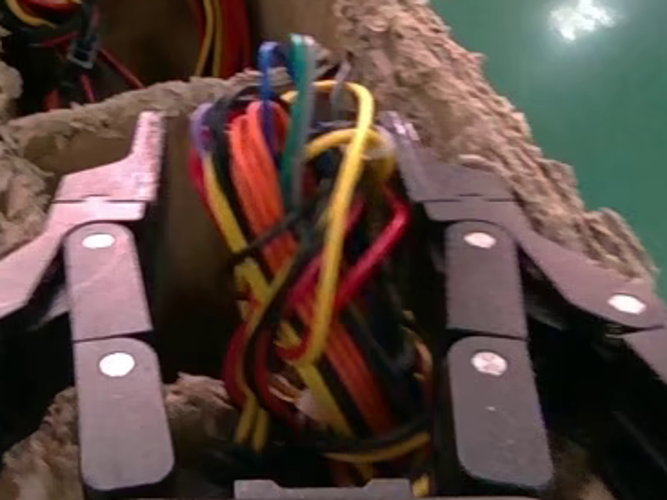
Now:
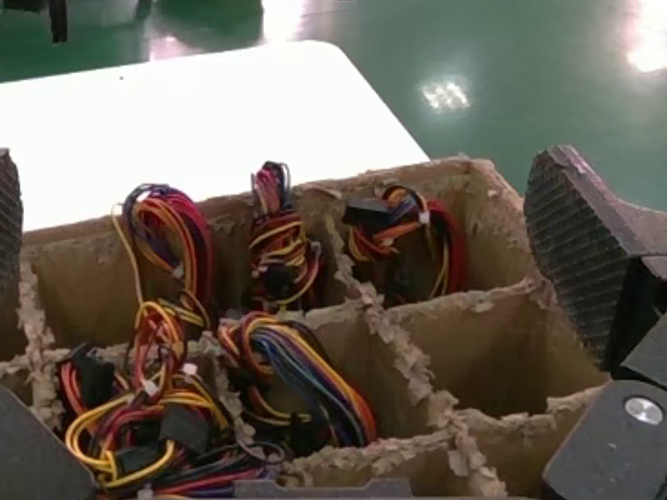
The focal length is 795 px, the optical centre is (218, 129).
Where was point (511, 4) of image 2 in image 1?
out of view
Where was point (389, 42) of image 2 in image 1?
out of view
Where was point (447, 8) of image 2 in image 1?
out of view
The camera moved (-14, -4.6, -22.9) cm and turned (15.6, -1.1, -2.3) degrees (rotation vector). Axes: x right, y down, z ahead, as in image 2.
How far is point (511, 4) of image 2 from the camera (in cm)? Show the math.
Same point in image 1: out of view, so can't triangulate
Depth ~ 301.3 cm
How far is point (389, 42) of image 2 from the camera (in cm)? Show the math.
Same point in image 1: out of view, so can't triangulate
Depth ~ 277.8 cm
